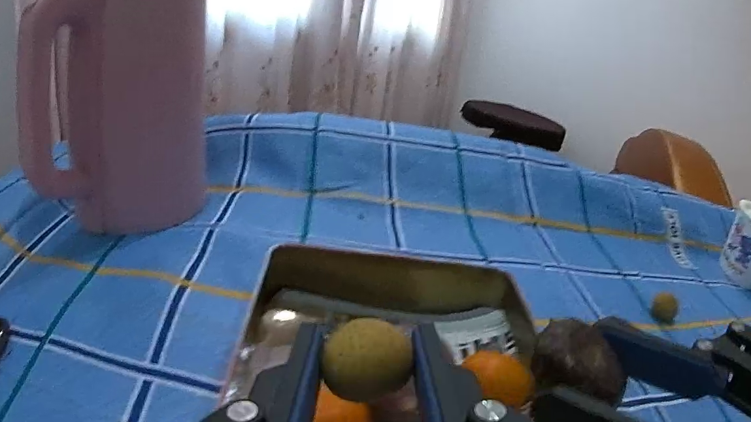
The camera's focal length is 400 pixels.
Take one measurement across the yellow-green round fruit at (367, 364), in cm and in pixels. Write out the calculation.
True size ≈ 2.4 cm
Edges: (367, 318), (367, 402)
Size in pixels = 402 − 318 = 84 px
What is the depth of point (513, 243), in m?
0.361
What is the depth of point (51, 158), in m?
0.213
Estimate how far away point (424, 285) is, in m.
0.246
